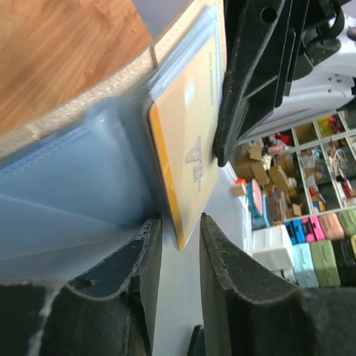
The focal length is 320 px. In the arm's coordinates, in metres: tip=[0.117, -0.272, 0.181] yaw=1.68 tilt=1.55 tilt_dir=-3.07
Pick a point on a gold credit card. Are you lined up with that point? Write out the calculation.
Gold credit card: at (189, 133)
Spot straight below the gripper: (180, 218)
Gap right in the image ≈ -0.027 m, after correcting for the viewing angle (in raw pixels, the point is right of the landing spot)
Gap up in the image ≈ 0.022 m
Image right, in the arm's axes = (cos(yaw), sin(yaw)) = (cos(1.68), sin(1.68)) = (-0.109, 0.994)
Image up, in the arm's axes = (-sin(yaw), cos(yaw)) = (-0.994, -0.109)
Move = gap right × image right + gap up × image up = -0.027 × (-0.109, 0.994) + 0.022 × (-0.994, -0.109) = (-0.019, -0.029) m
Target = tip + move = (0.117, -0.272) + (-0.019, -0.029) = (0.098, -0.301) m
Distance to move = √((-0.019)² + (-0.029)²) = 0.035 m
Lined up (within 0.02 m)? 0.035 ≥ 0.02, so no
